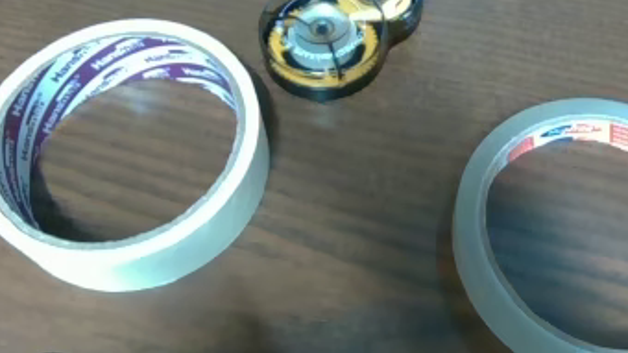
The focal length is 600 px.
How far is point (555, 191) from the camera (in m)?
0.201
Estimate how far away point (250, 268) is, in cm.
18.9
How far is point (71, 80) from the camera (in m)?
0.211
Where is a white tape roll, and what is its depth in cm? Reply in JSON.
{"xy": [135, 48], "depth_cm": 21.3}
